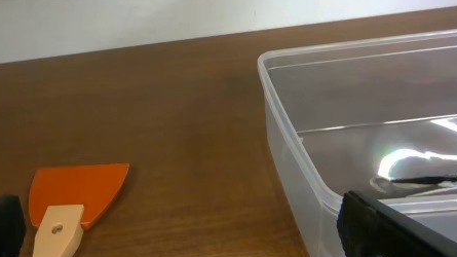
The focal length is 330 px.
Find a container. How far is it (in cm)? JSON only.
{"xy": [389, 106], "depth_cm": 35.1}
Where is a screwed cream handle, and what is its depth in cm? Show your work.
Pixel: (58, 236)
Opposite edges: (35, 236), (78, 245)
Apparent size = sqrt((78 - 35)**2 + (245 - 236)**2) = 44 px
Physical size ~ 3.6 cm
Distance from the camera = focal length * physical size / apparent size = 330 * 3.6 / 44 = 27.0 cm
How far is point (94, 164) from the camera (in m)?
0.363
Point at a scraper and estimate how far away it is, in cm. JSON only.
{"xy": [74, 190], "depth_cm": 31.3}
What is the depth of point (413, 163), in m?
0.312
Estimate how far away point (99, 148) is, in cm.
38.5
